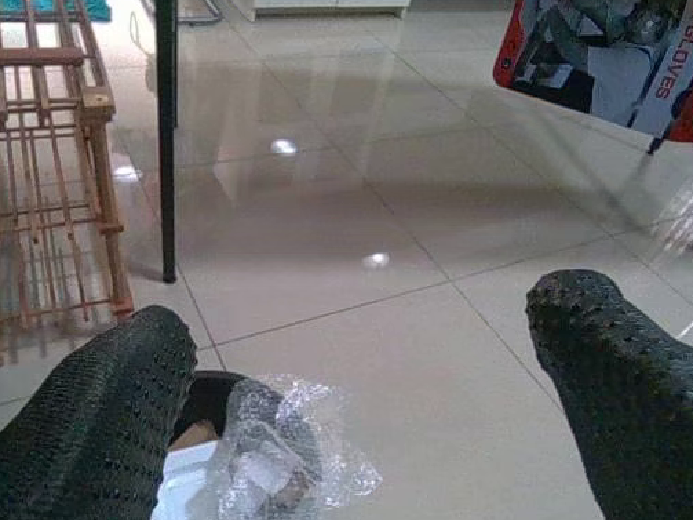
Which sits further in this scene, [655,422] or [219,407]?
[219,407]

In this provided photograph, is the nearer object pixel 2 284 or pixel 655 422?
pixel 655 422

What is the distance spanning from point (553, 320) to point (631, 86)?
0.201m

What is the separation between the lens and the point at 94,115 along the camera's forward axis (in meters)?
0.644

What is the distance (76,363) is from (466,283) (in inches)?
44.00

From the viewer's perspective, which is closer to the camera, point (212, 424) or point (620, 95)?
point (620, 95)

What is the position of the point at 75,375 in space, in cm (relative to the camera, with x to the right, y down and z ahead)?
(-3.4, 1.5, 6.9)

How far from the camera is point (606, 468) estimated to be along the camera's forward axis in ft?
0.251

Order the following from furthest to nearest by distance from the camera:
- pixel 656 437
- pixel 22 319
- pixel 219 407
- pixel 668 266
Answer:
pixel 668 266, pixel 22 319, pixel 219 407, pixel 656 437

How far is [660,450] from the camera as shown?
0.067m

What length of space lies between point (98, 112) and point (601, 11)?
56.5 cm

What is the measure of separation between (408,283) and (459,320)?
0.407 ft

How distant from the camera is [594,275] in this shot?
9.5 cm

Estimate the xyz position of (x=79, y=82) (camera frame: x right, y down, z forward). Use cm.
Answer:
(-32.0, -21.2, 66.1)

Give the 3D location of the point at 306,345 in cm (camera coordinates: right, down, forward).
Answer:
(-7.0, 14.8, 95.9)

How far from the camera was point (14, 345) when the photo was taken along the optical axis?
836 millimetres

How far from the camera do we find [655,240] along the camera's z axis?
140.6 centimetres

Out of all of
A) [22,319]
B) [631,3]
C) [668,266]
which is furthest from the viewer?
[668,266]

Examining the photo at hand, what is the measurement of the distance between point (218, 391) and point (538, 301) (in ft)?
1.904

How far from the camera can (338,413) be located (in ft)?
1.963

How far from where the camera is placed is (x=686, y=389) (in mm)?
67

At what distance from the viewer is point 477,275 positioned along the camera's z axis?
117.8cm

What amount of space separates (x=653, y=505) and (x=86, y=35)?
88.2 centimetres
